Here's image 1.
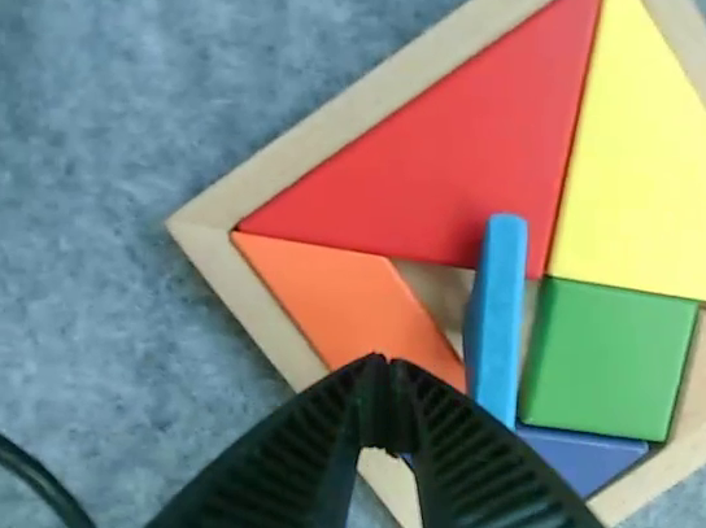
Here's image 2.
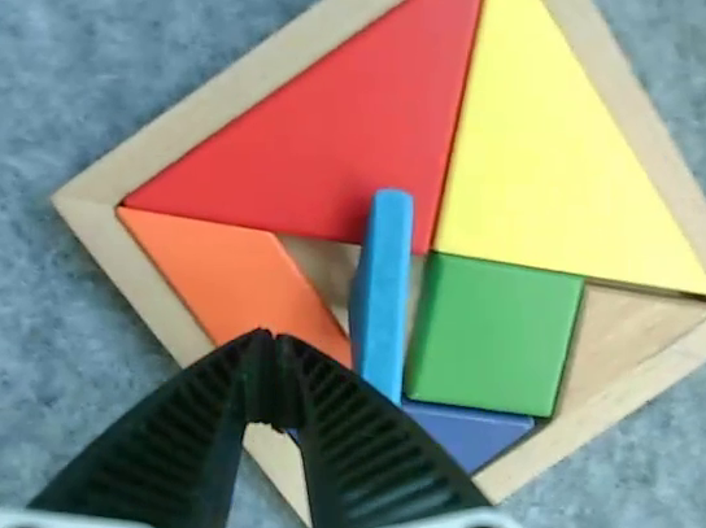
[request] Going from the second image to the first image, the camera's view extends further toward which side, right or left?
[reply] left
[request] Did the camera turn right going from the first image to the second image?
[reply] yes
